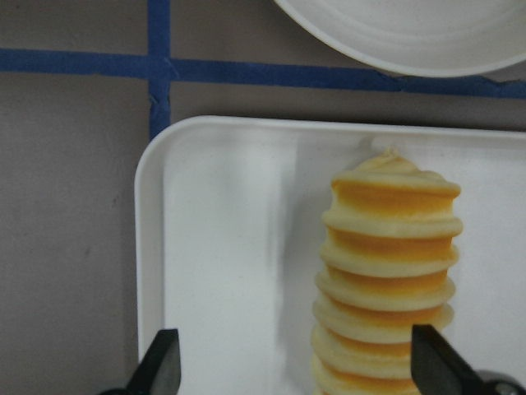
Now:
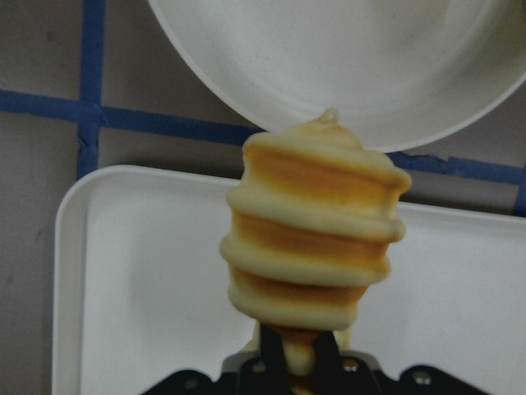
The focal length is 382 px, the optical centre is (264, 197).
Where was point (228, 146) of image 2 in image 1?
[303, 88]
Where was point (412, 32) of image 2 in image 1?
out of view
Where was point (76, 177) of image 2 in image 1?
[149, 137]
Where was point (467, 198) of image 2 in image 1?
out of view
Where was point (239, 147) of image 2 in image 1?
[314, 89]
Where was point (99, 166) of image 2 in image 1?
[172, 122]
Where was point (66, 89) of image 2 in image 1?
[135, 43]
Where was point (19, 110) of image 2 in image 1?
[88, 71]
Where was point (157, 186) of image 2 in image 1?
[233, 139]
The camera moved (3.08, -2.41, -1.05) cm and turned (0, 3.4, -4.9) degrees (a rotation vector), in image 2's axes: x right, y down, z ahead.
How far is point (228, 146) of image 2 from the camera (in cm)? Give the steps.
Match in image 1: (303, 88)
Lens distortion: small
Without the rotation = (303, 88) rotated by (0, -3.4, 4.9) degrees = (289, 91)
Parallax in x = 289 - 228 = 61 px
Pixels from centre = 289 - 264 = 25 px
Depth = (focal length × move right - pixels from centre × move ahead) / parallax = (382 × 3.08 - 25 × (-1.05)) / 61 = (1176.56 - (-26.25)) / 61 = 1202.81 / 61 = 19.7 cm
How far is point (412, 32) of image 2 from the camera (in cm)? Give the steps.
Match in image 1: out of view, so can't triangulate
Estimated depth ≈ 18.5 cm
